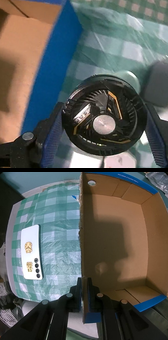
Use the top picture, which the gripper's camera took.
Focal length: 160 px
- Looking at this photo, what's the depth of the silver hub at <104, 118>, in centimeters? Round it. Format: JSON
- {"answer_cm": 10}
